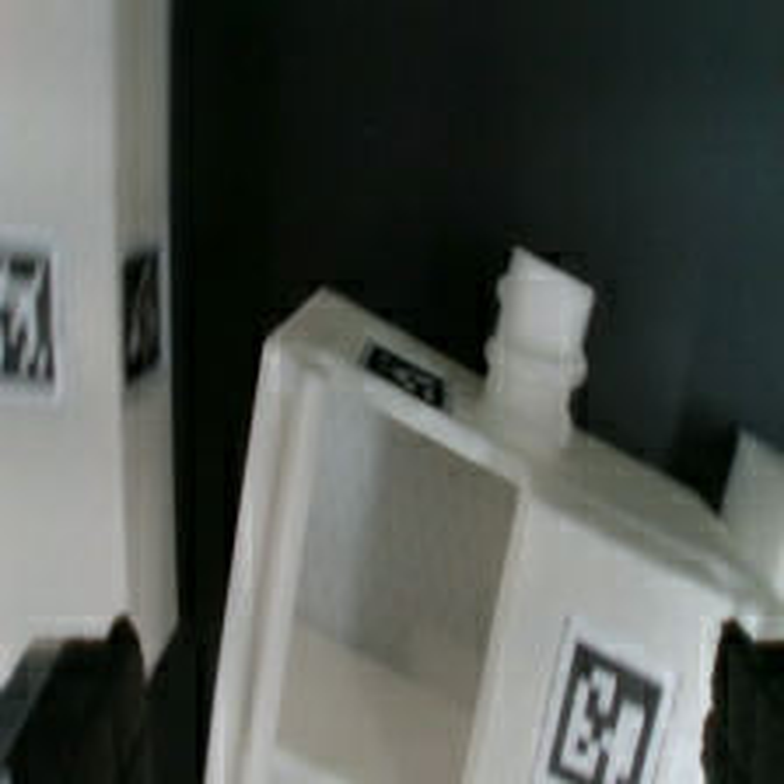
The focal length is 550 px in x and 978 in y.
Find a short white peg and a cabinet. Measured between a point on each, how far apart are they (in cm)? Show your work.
Short white peg: at (537, 327), depth ≈ 13.2 cm
Cabinet: at (334, 456), depth ≈ 17.9 cm
Offset in the image plane ≈ 5.8 cm
Depth offset = 17.9 - 13.2 = 4.7 cm
Distance = sqrt(offset in the image plane^2 + depth offset^2) = sqrt(5.8^2 + 4.7^2) = 7.5 cm
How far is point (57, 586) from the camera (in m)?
0.161
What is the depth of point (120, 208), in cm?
15.0
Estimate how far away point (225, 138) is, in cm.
17.1
